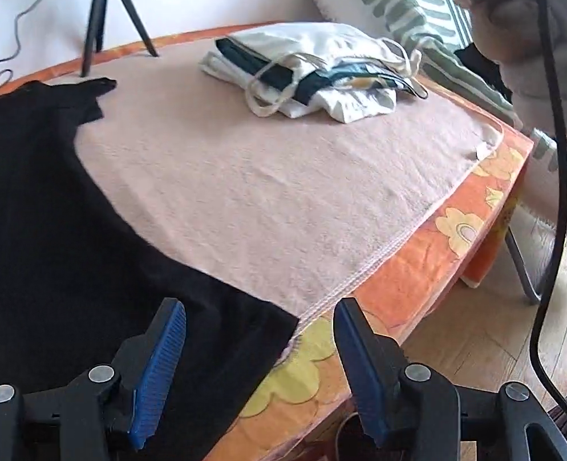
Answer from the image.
What's the camera depth reading for the table at (484, 173)?
Answer: ~36.3 centimeters
What's the distance from my viewpoint to point (191, 390)?
Answer: ~16.1 centimeters
I want to know how far point (438, 154) is from the table at (484, 173).
Answer: ~6.4 centimeters
If you measured straight from point (476, 429) to point (230, 438) with a ruler, what would you get?
Answer: ~13.0 centimeters
Could you estimate how far point (438, 154) is from the camera?
Answer: ~36.7 centimeters
